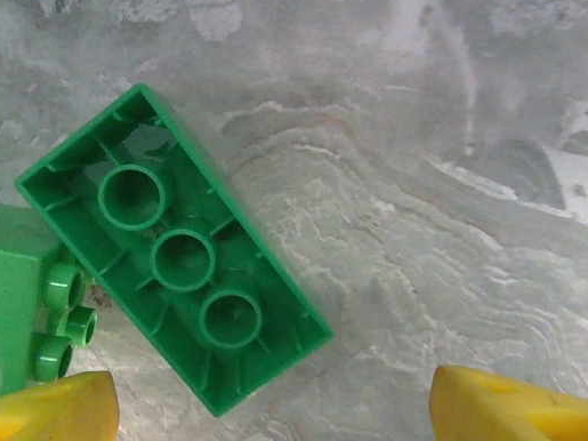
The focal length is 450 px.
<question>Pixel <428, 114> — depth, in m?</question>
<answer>0.11m</answer>
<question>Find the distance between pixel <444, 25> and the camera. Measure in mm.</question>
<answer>108mm</answer>
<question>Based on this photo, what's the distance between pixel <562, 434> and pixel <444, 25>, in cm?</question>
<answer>9cm</answer>
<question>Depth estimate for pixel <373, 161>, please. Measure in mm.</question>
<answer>112mm</answer>
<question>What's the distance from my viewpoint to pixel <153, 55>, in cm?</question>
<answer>10cm</answer>
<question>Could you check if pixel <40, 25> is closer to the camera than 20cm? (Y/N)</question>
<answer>Y</answer>
